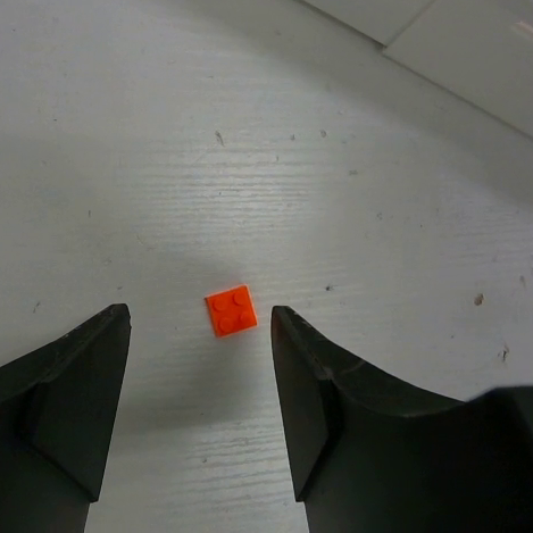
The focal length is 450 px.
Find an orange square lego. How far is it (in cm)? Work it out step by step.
Position in the image: (232, 311)
Endpoints: (210, 318), (252, 304)
Apparent size = sqrt((252 - 210)**2 + (318 - 304)**2) = 44 px
True size ~ 1.7 cm
Depth = focal length * true size / apparent size = 450 * 1.7 / 44 = 17.4 cm
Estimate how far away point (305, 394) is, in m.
0.098
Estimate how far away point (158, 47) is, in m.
0.169
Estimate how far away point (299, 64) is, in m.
0.180
